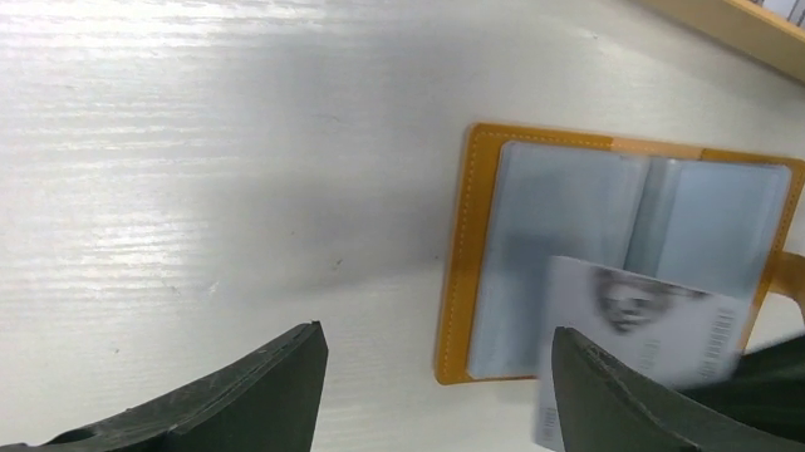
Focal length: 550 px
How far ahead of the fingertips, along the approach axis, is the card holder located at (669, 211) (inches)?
~3.3 inches

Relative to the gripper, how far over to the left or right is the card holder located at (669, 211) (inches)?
3.7 inches right

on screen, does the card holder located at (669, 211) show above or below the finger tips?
above

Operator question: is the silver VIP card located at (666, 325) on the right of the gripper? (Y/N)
Y

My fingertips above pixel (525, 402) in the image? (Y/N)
Y

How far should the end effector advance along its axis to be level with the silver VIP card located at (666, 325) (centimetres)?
~0.6 centimetres

